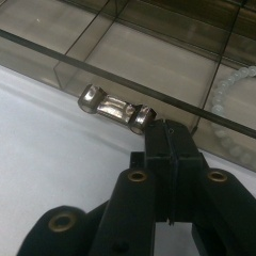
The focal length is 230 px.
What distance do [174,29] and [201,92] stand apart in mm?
49

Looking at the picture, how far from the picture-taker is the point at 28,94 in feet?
0.42

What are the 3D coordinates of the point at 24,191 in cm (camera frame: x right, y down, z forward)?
(-4.5, 2.8, 10.3)

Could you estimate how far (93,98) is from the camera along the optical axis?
0.09 metres

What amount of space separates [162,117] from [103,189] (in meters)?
0.04

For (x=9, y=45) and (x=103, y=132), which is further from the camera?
(x=103, y=132)

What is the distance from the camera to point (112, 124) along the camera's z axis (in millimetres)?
120

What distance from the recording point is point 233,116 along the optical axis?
0.12 m

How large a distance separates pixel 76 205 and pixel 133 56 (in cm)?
9.2

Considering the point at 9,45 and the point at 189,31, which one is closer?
the point at 9,45

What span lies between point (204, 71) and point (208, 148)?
63 mm

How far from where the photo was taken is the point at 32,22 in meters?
0.15

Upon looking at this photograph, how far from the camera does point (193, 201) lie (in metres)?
0.07

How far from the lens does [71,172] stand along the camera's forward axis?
0.11 m

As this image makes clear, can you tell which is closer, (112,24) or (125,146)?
(125,146)

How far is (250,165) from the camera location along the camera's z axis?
0.297 ft

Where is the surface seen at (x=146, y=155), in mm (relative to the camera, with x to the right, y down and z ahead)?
(6, 8, 72)
